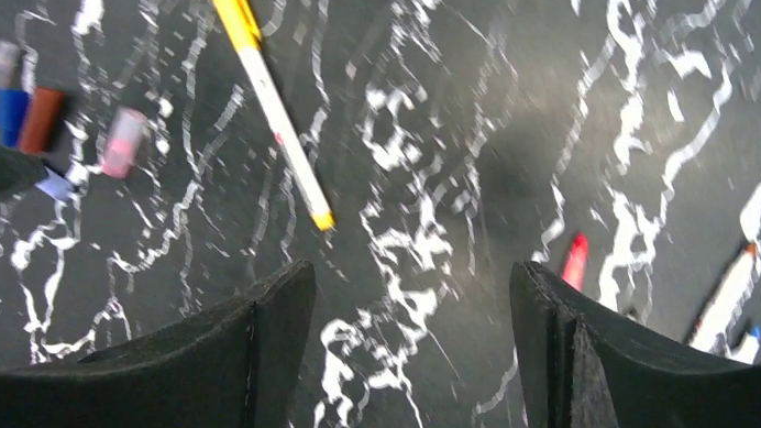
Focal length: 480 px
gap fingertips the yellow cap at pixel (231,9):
182 millimetres
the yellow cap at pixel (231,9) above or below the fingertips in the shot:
above
